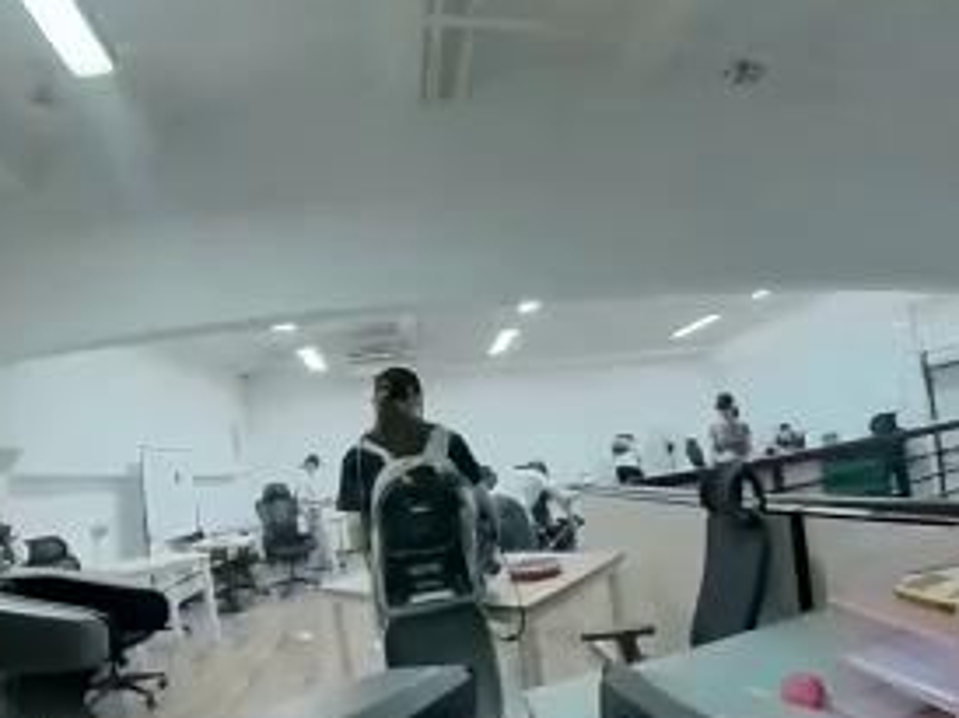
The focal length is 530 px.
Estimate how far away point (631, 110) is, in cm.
302.2
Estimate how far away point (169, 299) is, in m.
2.538
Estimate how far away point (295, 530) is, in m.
5.406
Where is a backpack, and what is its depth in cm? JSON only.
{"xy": [425, 513], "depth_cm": 144.8}
